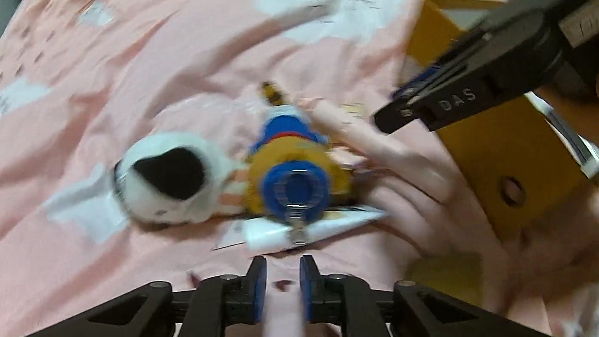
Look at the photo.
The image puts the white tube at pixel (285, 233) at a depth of nine inches.
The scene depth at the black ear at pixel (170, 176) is eight inches.
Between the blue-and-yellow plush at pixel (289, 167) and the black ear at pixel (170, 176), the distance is three inches.
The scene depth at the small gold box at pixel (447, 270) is nine inches.
